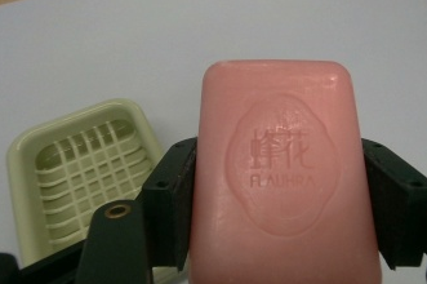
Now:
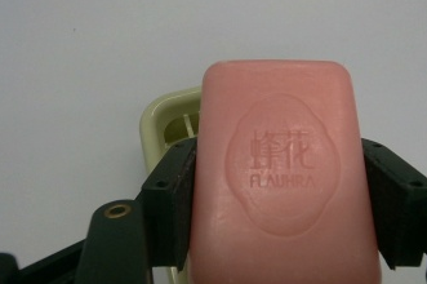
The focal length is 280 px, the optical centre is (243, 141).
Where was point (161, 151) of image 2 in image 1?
[27, 176]
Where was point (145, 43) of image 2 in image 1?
[31, 81]
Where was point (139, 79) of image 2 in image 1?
[25, 115]
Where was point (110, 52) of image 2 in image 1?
out of view
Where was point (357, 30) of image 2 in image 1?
[224, 46]
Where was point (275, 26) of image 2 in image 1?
[152, 51]
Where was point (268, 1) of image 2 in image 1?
[148, 30]
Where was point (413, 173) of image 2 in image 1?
on the gripper
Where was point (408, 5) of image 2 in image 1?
[270, 19]
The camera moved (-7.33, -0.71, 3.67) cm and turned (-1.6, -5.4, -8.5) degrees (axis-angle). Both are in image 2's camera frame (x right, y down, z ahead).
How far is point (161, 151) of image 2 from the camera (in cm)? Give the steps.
Match in image 1: (27, 176)
Lens distortion: small
With the camera's turn undone = (27, 176) rotated by (1.6, 5.4, 8.5) degrees = (65, 138)
Disparity in x = 65 − 161 = -96 px
Pixels from centre = 65 − 243 = -178 px
Depth = (focal length × move right − pixels from centre × move ahead) / disparity = (280 × (-7.33) − (-178) × 3.67) / (-96) = (-2052.4 − (-653.26)) / (-96) = -1399.14 / (-96) = 14.6 cm
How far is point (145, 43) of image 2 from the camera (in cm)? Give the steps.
Match in image 1: (31, 81)
Lens distortion: small
With the camera's turn undone = (31, 81) rotated by (1.6, 5.4, 8.5) degrees = (79, 50)
Disparity in x = 79 − 145 = -66 px
Pixels from centre = 79 − 243 = -164 px
Depth = (focal length × move right − pixels from centre × move ahead) / disparity = (280 × (-7.33) − (-164) × 3.67) / (-66) = (-2052.4 − (-601.88)) / (-66) = -1450.52 / (-66) = 22.0 cm
